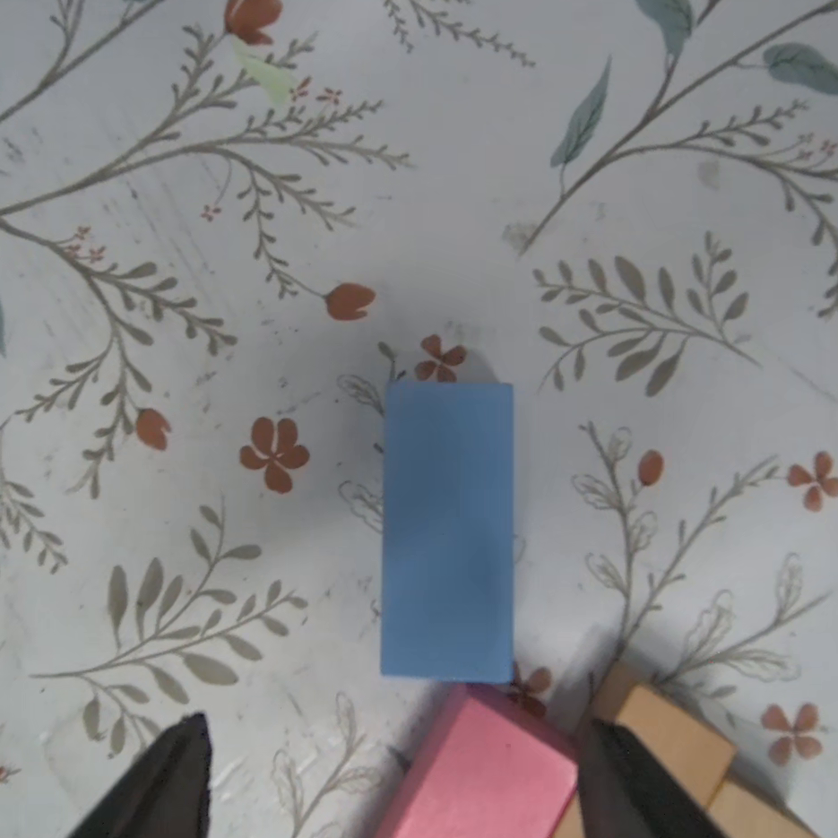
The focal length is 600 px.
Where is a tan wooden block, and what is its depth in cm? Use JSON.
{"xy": [772, 837], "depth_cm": 12.6}
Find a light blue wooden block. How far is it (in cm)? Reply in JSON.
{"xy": [449, 422], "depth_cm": 13.4}
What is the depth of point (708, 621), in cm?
14.3
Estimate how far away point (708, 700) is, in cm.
14.2
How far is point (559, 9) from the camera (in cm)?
15.2
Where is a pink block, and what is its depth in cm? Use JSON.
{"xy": [485, 792], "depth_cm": 13.0}
